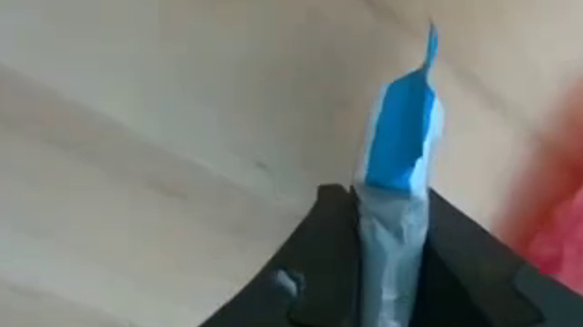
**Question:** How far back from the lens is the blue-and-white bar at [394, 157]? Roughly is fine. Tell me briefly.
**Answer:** The blue-and-white bar at [394, 157] appears at a camera distance of 85 mm.

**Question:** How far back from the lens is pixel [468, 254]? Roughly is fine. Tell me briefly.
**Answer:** Pixel [468, 254] appears at a camera distance of 77 mm.

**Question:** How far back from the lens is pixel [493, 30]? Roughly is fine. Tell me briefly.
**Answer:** Pixel [493, 30] appears at a camera distance of 103 mm.

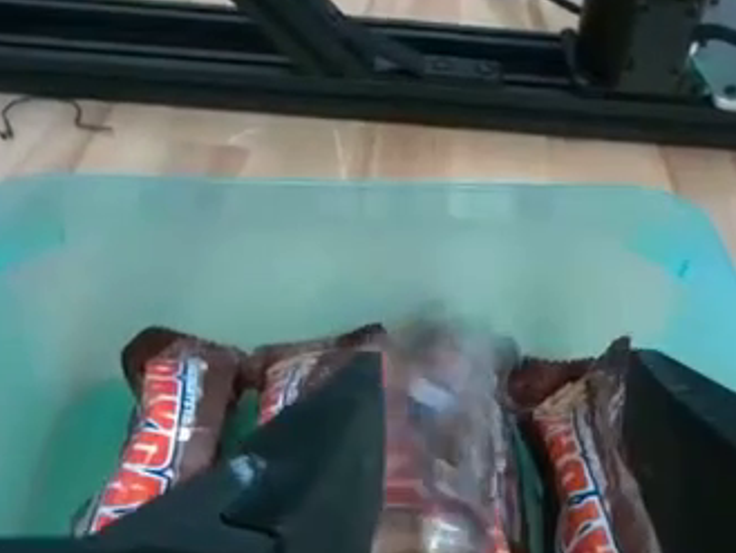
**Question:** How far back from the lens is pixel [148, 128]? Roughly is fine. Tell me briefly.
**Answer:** Pixel [148, 128] appears at a camera distance of 336 mm.

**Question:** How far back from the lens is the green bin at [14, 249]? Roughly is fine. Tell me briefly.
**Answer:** The green bin at [14, 249] appears at a camera distance of 189 mm.

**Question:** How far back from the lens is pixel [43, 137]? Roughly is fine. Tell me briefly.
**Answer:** Pixel [43, 137] appears at a camera distance of 330 mm.

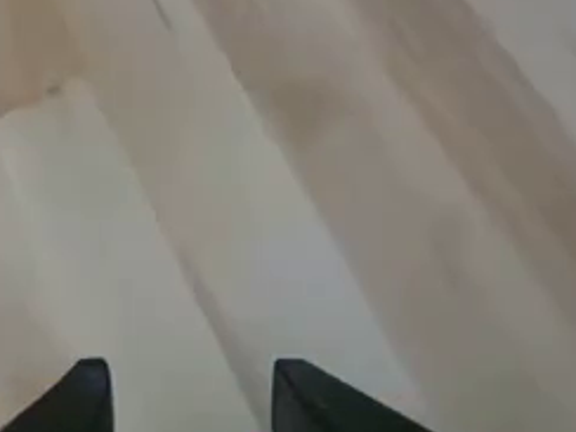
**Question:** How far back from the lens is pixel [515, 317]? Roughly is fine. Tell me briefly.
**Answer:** Pixel [515, 317] appears at a camera distance of 240 mm.

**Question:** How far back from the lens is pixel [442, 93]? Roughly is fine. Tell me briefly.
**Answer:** Pixel [442, 93] appears at a camera distance of 262 mm.

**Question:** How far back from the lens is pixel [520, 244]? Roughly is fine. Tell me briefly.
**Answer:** Pixel [520, 244] appears at a camera distance of 246 mm.

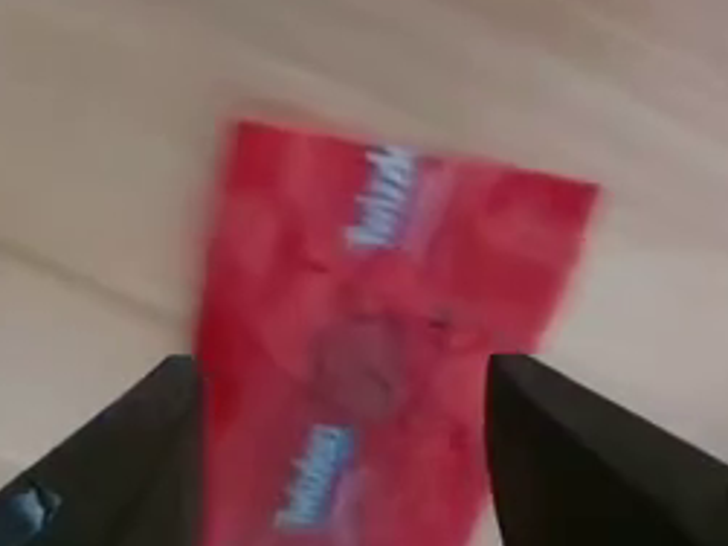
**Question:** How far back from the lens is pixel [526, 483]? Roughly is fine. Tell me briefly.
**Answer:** Pixel [526, 483] appears at a camera distance of 96 mm.

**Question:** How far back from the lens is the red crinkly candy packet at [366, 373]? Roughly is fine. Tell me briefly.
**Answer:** The red crinkly candy packet at [366, 373] appears at a camera distance of 164 mm.

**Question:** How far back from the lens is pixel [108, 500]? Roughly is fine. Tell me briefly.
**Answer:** Pixel [108, 500] appears at a camera distance of 69 mm.

